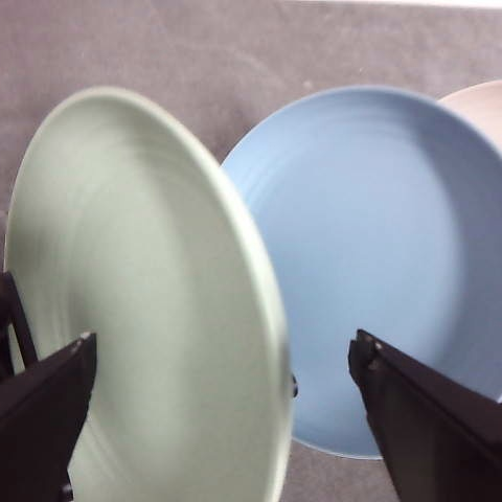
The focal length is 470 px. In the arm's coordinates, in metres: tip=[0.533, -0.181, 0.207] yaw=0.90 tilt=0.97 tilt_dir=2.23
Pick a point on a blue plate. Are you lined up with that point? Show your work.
Blue plate: at (395, 220)
Going straight down, the gripper lands at: (164, 415)
Gap right in the picture ≈ 0.122 m
Gap up in the picture ≈ 0.111 m
Picture right, in the arm's axes = (cos(yaw), sin(yaw)) = (cos(0.90), sin(0.90)) = (0.622, 0.783)
Picture up, in the arm's axes = (-sin(yaw), cos(yaw)) = (-0.783, 0.622)
Move = gap right * picture right + gap up * picture up = 0.122 * (0.622, 0.783) + 0.111 * (-0.783, 0.622) = (-0.011, 0.165) m
Target = tip + move = (0.533, -0.181) + (-0.011, 0.165) = (0.522, -0.016) m
Length of the move = sqrt((-0.011)^2 + 0.165^2) = 0.165 m
Lined up (within 0.02 m)? 0.165 >= 0.02, so no
